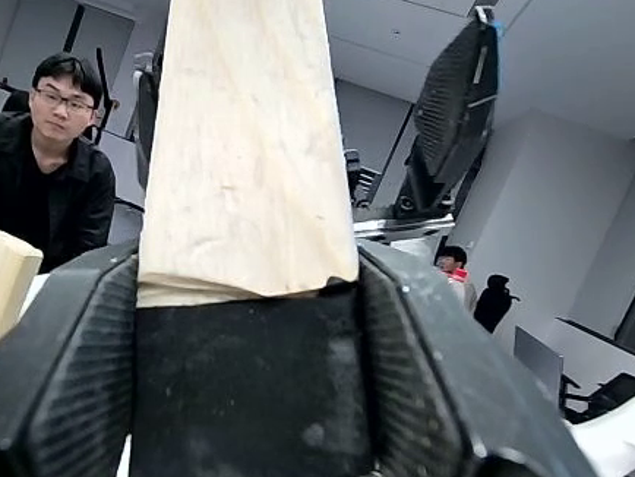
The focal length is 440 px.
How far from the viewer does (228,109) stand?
0.283 ft

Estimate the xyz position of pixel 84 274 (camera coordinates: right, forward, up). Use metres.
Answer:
(-0.037, 0.066, -0.006)

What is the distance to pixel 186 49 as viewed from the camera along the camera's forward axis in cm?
9.0

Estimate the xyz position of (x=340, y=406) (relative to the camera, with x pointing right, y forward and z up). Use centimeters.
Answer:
(0.4, 7.6, -2.8)

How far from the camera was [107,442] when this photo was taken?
2.62 inches

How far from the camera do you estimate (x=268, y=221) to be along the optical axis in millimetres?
80

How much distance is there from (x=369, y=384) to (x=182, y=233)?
0.042 metres

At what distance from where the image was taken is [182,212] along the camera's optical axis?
8.0 cm

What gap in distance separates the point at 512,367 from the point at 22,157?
1.345m

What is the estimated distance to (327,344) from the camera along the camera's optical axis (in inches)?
3.04

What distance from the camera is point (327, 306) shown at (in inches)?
3.11

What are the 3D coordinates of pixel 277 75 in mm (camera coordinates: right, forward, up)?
(-8, 90, 33)

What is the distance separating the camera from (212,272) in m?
0.077

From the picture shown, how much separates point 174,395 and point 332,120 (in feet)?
0.194

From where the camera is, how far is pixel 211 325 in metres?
0.076

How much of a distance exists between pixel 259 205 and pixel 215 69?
0.031 meters

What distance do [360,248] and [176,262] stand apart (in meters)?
0.034

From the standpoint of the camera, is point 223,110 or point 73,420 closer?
point 73,420

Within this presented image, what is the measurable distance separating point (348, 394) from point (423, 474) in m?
0.016
